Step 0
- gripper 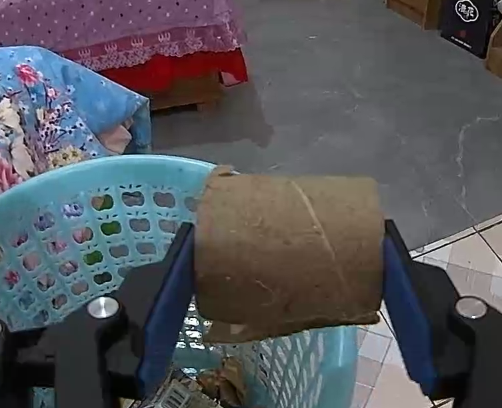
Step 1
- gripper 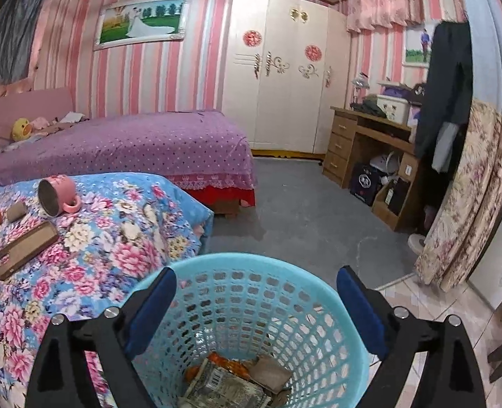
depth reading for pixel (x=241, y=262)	1 ft.
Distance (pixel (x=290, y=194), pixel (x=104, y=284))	5 ft.
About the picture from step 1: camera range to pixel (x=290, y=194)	5 ft.
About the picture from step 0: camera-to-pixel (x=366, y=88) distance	4 ft.
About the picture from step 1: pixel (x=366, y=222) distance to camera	5 ft.
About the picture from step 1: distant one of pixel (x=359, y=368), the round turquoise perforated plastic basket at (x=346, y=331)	The round turquoise perforated plastic basket at (x=346, y=331).
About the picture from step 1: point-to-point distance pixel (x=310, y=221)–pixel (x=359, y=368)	4 ft.
